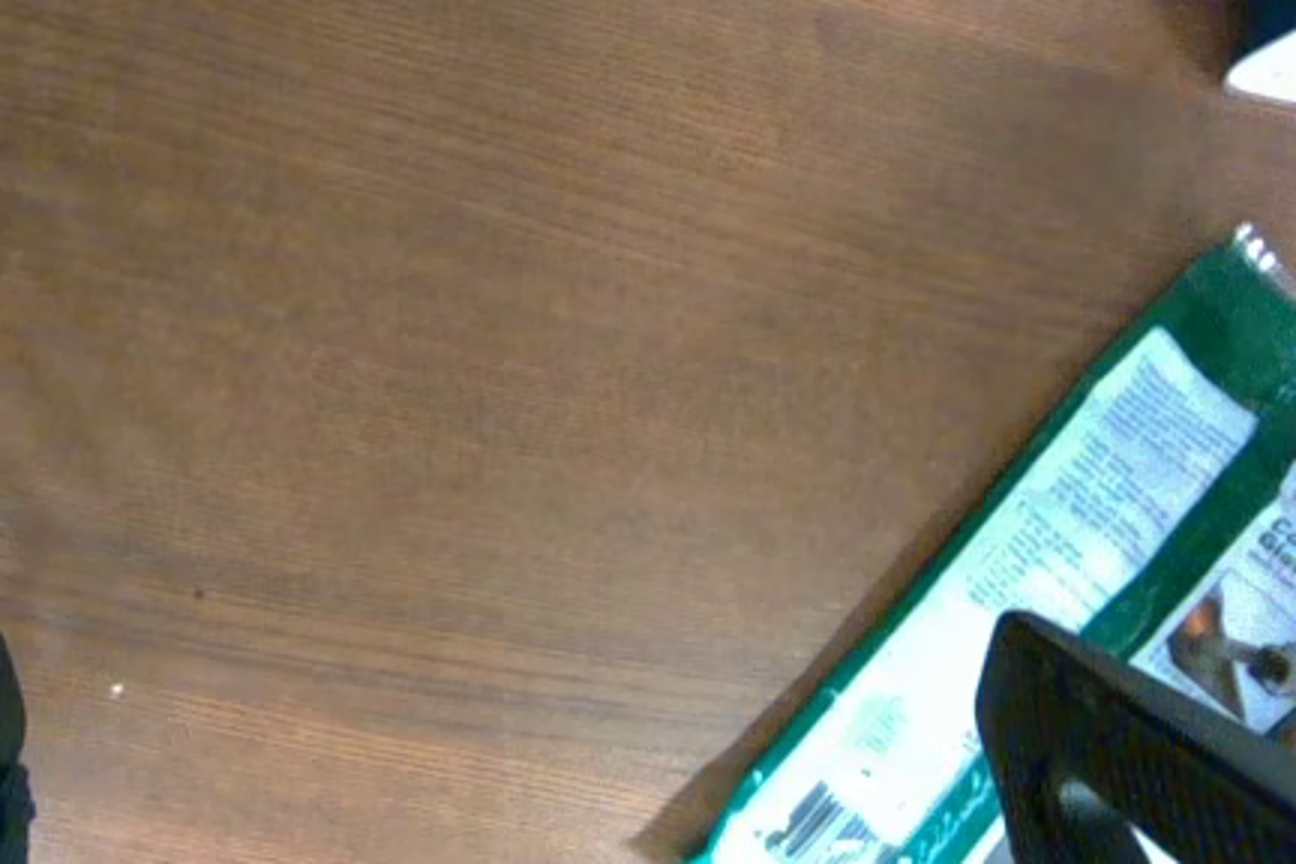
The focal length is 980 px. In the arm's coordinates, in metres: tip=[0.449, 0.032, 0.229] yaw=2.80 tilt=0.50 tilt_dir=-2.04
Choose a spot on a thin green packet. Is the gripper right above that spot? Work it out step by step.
Thin green packet: at (1219, 517)
Going straight down, the gripper lands at: (455, 452)
Error right in the picture ≈ 0.271 m
Error up in the picture ≈ -0.022 m
Picture right, in the arm's axes = (cos(yaw), sin(yaw)) = (cos(2.80), sin(2.80)) = (-0.942, 0.335)
Picture up, in the arm's axes = (-sin(yaw), cos(yaw)) = (-0.335, -0.942)
Move = error right · picture right + error up · picture up = 0.271 · (-0.942, 0.335) + (-0.022) · (-0.335, -0.942) = (-0.248, 0.112) m
New position = tip + move = (0.449, 0.032) + (-0.248, 0.112) = (0.201, 0.144) m
Length of the move = √((-0.248)² + 0.112²) = 0.272 m
Lined up (within 0.02 m)? 0.272 ≥ 0.02, so no
